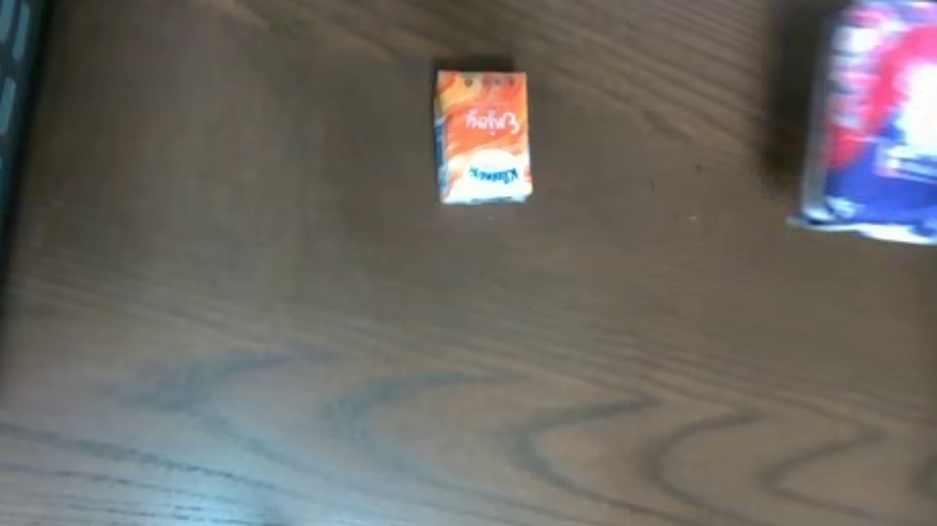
Query: How far should the jaws open to grab the orange packet (m)? A rough figure will do.
Result: 0.05
Query: What distance is the orange packet from the camera at (m)? A rough figure will do.
Result: 0.39
